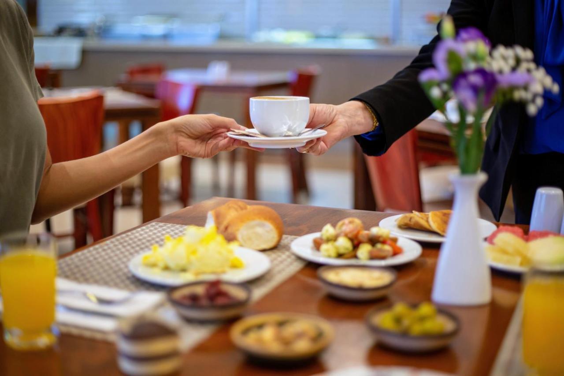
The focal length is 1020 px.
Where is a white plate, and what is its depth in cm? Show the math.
Location: (178, 278)
Endpoints: (134, 275), (269, 266)
Apparent size = sqrt((269 - 134)^2 + (275 - 266)^2) = 135 px
Actual size ≈ 19.7 cm
Distance from the camera = focal length * actual size / apparent size = 1020 * 19.7 / 135 = 148.8 cm
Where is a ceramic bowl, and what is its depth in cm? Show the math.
Location: (280, 354)
Endpoints: (231, 336), (332, 339)
Apparent size = sqrt((332 - 231)^2 + (339 - 336)^2) = 101 px
Actual size ≈ 12.4 cm
Distance from the camera = focal length * actual size / apparent size = 1020 * 12.4 / 101 = 125.2 cm
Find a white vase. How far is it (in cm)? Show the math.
Location: (463, 250)
Endpoints: (460, 304), (467, 175)
Apparent size = sqrt((467 - 460)^2 + (304 - 175)^2) = 129 px
Actual size ≈ 17.8 cm
Distance from the camera = focal length * actual size / apparent size = 1020 * 17.8 / 129 = 140.7 cm
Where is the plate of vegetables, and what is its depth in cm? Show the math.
Location: (354, 246)
Endpoints: (291, 243), (420, 248)
Apparent size = sqrt((420 - 291)^2 + (248 - 243)^2) = 129 px
Actual size ≈ 20.1 cm
Distance from the camera = focal length * actual size / apparent size = 1020 * 20.1 / 129 = 158.9 cm
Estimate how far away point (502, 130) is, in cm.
204.6
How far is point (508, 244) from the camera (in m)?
1.55
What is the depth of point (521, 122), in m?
2.01
